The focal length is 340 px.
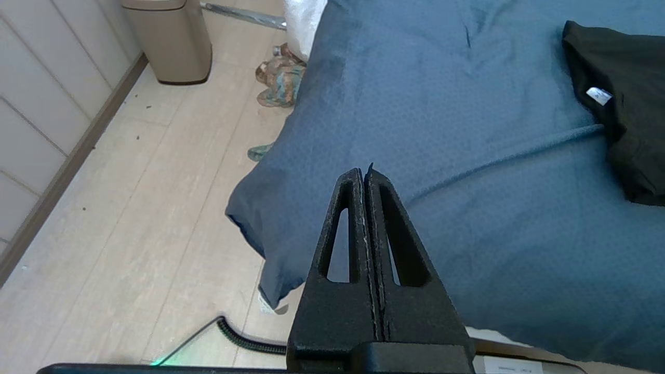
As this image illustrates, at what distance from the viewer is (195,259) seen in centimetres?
89.2

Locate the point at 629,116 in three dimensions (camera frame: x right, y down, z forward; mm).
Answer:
(317, -76, 356)

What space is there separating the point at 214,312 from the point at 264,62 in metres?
0.872

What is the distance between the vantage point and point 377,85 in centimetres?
35.8

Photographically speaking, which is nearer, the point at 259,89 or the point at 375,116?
the point at 375,116

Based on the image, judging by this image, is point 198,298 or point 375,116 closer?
point 375,116

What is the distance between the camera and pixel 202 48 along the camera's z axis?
112.4cm

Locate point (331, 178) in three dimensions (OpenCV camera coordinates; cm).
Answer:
(-0.1, -1.0, 33.3)

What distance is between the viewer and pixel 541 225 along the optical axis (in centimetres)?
32.3

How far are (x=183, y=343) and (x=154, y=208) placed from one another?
1.262 ft

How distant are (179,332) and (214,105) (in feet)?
2.404

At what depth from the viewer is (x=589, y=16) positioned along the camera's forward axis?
0.488m

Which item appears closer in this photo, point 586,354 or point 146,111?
point 586,354

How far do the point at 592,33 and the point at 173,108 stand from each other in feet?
3.722

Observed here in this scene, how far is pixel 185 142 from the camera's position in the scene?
108.3 centimetres

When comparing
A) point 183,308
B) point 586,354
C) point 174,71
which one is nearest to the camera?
point 586,354

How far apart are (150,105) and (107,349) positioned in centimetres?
76.2

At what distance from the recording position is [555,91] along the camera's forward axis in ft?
1.287

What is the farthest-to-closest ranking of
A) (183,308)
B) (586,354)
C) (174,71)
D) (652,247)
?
(174,71) > (183,308) > (586,354) > (652,247)

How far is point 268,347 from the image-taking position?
79.6 centimetres

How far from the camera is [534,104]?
38.0 centimetres

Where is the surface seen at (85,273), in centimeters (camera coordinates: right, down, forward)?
(-62.4, 21.7, 84.9)

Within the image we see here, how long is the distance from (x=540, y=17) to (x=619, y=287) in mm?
368
